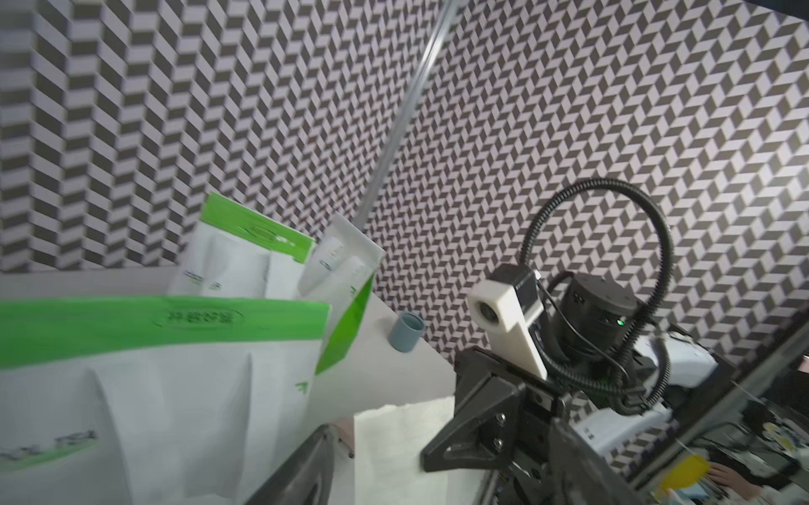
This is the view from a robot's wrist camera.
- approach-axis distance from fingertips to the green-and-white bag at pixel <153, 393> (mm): 70
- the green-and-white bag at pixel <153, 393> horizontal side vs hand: left
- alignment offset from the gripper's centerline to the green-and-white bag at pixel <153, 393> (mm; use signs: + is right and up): [-182, -63]
